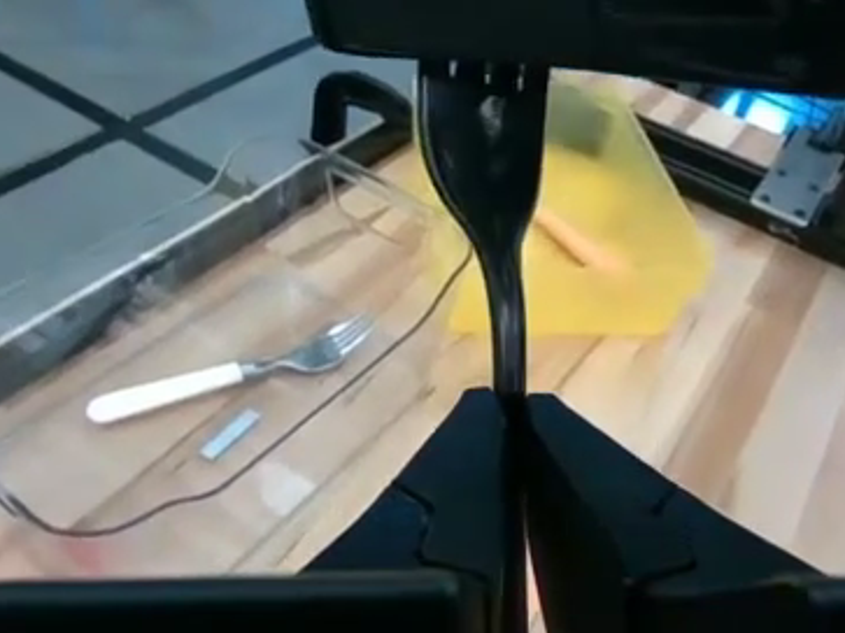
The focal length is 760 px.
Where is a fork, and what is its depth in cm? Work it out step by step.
Pixel: (320, 357)
Edge pixels: (91, 421), (367, 336)
Apparent size = √((367 - 91)² + (421 - 336)²) = 289 px
Real size ≈ 17.1 cm
Depth = focal length × real size / apparent size = 760 × 17.1 / 289 = 45.0 cm
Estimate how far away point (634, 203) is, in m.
0.607
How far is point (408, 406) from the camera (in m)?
0.459
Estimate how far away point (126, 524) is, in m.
0.380
